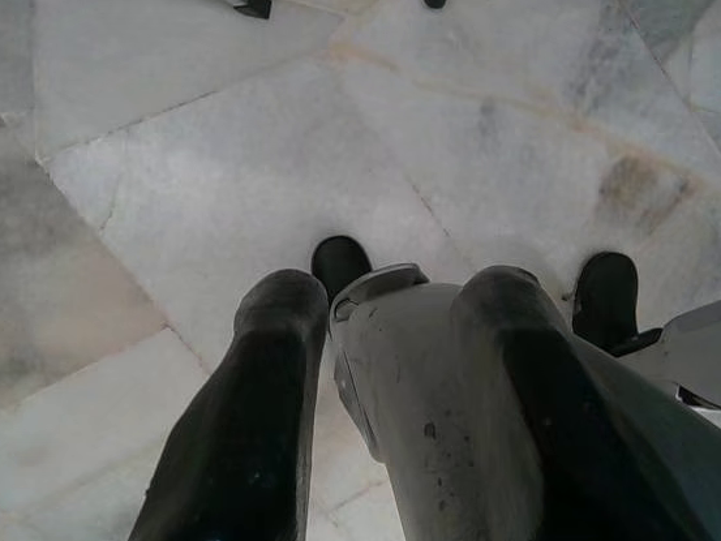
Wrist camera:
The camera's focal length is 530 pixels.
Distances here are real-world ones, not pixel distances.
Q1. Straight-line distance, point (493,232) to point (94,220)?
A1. 44.4 cm

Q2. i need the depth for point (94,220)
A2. 57.1 cm

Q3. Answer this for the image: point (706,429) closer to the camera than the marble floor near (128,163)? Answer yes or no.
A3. Yes

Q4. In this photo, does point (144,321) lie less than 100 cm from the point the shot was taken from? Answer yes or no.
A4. Yes

